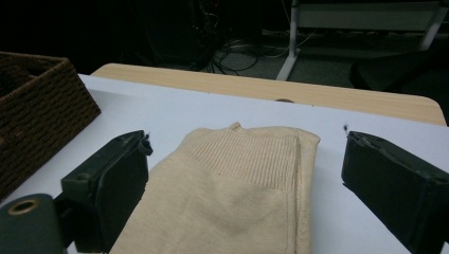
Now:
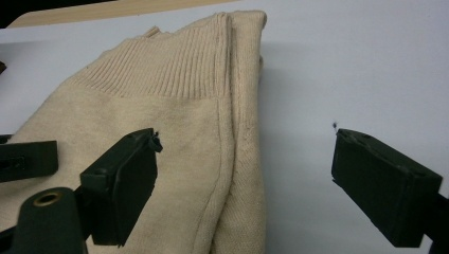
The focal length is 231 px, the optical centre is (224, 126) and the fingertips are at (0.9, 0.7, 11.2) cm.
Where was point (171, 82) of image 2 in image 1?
[255, 173]
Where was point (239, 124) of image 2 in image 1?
[300, 212]
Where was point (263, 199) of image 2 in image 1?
out of view
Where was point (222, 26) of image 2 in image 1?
[294, 145]
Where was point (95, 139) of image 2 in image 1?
[203, 202]
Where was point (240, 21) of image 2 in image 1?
[303, 140]
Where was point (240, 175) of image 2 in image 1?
[300, 247]
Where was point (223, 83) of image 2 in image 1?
[291, 182]
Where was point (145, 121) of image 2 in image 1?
[237, 197]
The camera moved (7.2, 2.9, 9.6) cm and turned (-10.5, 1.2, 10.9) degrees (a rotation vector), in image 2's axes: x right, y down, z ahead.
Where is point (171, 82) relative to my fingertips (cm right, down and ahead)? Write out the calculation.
In image 1: (255, 173)
Lens distortion: small
Without the rotation = (255, 173) rotated by (10.5, -1.2, -10.9) degrees = (254, 124)
Parallax in x = 254 - 171 = 83 px
Pixels from centre = 254 - 224 = 30 px
Depth = (focal length * move right - pixels from centre * move ahead) / parallax = (231 * 7.2 - 30 * 9.6) / 83 = (1663.2 - 288) / 83 = 1375.2 / 83 = 16.6 cm
Right of the camera = (x - centre x) * depth / focal length = (171 - 224) * 16.6 / 231 = -3.8 cm
Down from the camera = (y - centre y) * depth / focal length = (82 - 126) * 16.6 / 231 = -3.2 cm
Offset = (right, down, depth) - fingertips = (-3.8, -3.2, 16.6) - (0.9, 0.7, 11.2) = (-4.7, -3.9, 5.4) cm
Between the fingers? no
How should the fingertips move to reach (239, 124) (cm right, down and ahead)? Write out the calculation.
In image 1: (300, 212)
Lens distortion: small
Without the rotation = (300, 212) rotated by (10.5, -1.2, -10.9) degrees = (302, 152)
Parallax in x = 302 - 239 = 63 px
Pixels from centre = 302 - 224 = 78 px
Depth = (focal length * move right - pixels from centre * move ahead) / parallax = (231 * 7.2 - 78 * 9.6) / 63 = (1663.2 - 748.8) / 63 = 914.4 / 63 = 14.5 cm
Right of the camera = (x - centre x) * depth / focal length = (239 - 224) * 14.5 / 231 = 0.9 cm
Down from the camera = (y - centre y) * depth / focal length = (124 - 126) * 14.5 / 231 = -0.1 cm
Offset = (right, down, depth) - fingertips = (0.9, -0.1, 14.5) - (0.9, 0.7, 11.2) = (0.0, -0.8, 3.3) cm
Between the fingers? no
